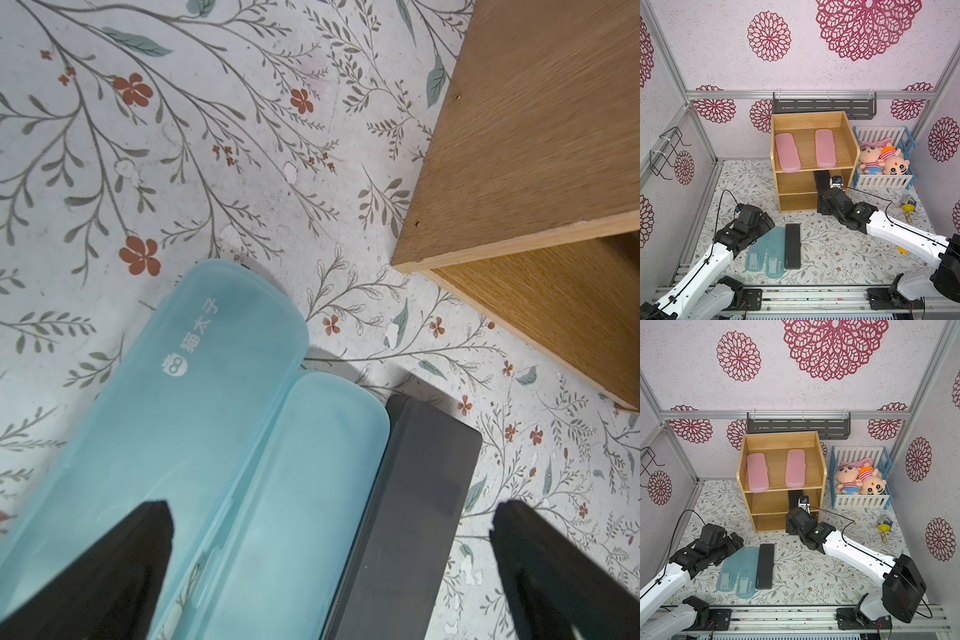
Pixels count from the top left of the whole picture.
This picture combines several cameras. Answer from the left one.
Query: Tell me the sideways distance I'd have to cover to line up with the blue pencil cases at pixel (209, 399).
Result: Roughly 2.7 in to the left for the blue pencil cases at pixel (209, 399).
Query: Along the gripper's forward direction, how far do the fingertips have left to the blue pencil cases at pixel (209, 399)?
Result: Approximately 3.3 in.
